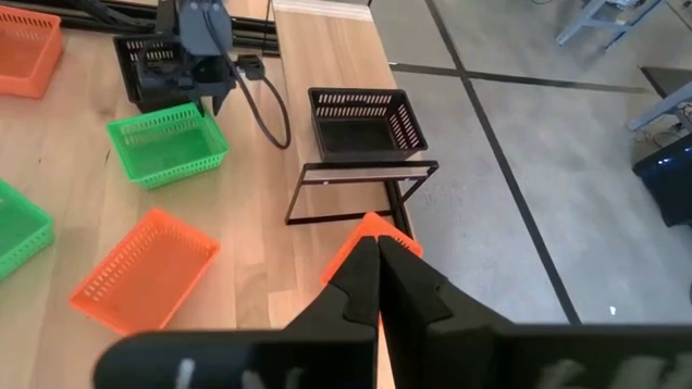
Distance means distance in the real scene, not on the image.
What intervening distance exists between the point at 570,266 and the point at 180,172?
192.2 centimetres

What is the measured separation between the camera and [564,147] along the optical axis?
2228mm

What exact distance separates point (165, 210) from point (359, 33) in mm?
478

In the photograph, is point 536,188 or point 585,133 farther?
point 585,133

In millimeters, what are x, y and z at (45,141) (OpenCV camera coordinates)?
(-483, -85, 552)

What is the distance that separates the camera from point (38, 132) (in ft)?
1.825

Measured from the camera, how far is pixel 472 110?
84.41 inches

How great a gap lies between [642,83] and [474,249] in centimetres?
255.6

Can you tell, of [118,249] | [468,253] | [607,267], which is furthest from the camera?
[607,267]

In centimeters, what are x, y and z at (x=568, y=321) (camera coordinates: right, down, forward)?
(104.0, 59.3, 162.5)

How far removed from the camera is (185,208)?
1.866 ft

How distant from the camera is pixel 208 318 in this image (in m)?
0.505

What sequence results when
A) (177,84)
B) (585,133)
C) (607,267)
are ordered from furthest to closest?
(585,133) → (607,267) → (177,84)

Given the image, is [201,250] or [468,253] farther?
[468,253]

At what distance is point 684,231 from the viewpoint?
216.8cm

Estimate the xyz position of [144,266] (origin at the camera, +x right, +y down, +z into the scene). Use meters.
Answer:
(-0.293, 0.105, 0.504)

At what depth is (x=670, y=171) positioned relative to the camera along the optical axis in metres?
2.129

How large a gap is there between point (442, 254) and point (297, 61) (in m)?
1.257

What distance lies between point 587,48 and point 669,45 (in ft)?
3.896

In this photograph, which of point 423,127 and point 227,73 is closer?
point 227,73

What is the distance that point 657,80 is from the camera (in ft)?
9.623

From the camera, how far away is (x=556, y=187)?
203.4 cm

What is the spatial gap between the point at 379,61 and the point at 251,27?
336mm
